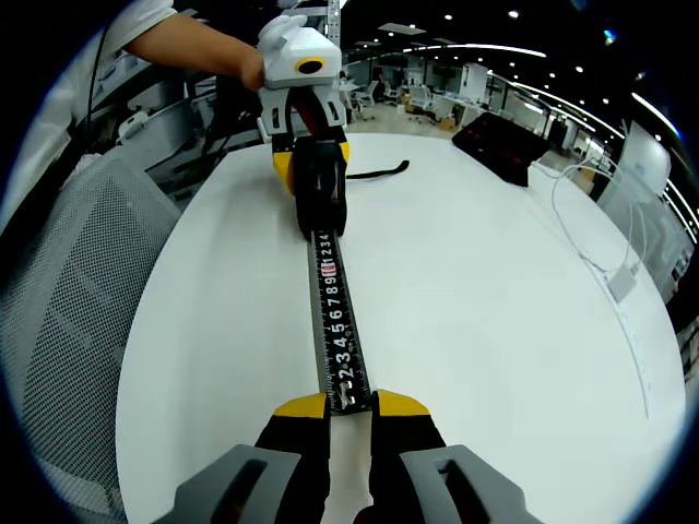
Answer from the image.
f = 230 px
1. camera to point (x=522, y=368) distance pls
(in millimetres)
Around 130 millimetres.
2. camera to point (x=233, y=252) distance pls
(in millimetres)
Around 200 millimetres.
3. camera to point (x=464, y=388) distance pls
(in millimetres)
Around 126 millimetres.
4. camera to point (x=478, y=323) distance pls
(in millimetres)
Around 156 millimetres.
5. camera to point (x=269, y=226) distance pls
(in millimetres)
Around 226 millimetres.
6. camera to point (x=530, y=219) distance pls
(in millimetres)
Around 258 millimetres.
